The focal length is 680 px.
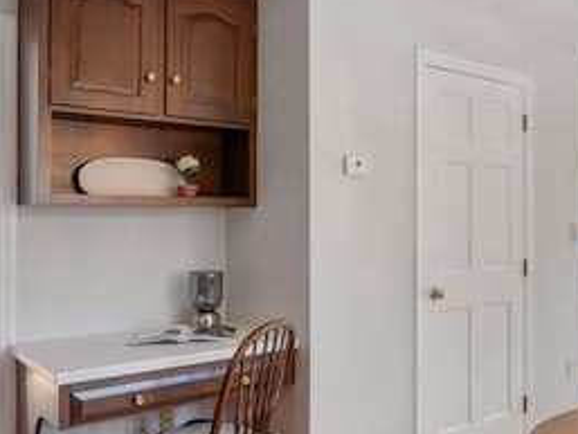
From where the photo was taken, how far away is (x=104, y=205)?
2972 millimetres

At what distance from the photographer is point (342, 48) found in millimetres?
2905

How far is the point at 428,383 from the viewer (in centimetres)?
315

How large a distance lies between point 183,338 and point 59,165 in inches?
35.1

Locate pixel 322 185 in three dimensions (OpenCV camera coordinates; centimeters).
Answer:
(15, -13, 283)

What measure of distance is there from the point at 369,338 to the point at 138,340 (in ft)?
3.14

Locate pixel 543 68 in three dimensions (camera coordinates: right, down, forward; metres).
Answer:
(1.43, -0.83, 3.67)

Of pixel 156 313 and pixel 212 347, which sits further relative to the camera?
pixel 156 313

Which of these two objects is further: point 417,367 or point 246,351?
point 417,367

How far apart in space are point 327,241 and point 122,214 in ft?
3.04

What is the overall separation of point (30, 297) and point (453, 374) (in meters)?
1.90

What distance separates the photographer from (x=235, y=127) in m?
3.11

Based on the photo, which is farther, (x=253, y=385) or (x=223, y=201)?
(x=223, y=201)

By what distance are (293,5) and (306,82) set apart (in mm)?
353

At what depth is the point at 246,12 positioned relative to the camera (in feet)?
10.3

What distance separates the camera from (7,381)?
287 cm

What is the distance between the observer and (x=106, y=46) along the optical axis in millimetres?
2822

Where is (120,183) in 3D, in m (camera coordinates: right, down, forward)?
(-0.68, -0.14, 3.00)

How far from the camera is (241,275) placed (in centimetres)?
325

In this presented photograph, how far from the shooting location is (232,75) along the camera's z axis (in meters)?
3.10

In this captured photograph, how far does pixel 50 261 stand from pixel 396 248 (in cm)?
145
